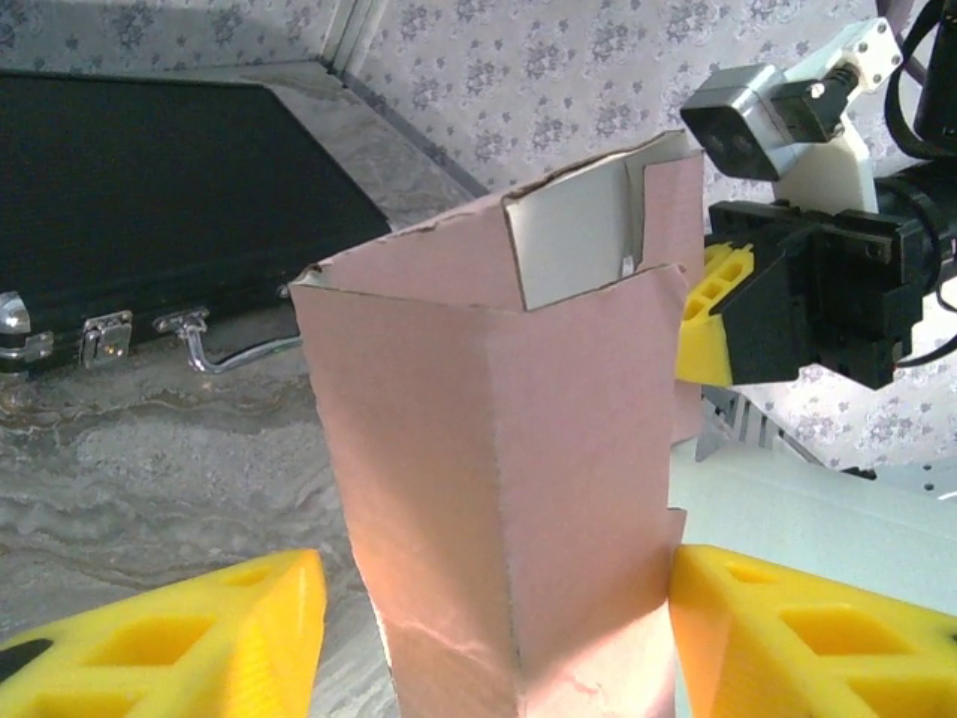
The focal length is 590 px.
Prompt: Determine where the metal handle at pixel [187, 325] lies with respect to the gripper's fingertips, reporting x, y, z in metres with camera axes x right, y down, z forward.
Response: (-0.194, -0.057, 0.284)

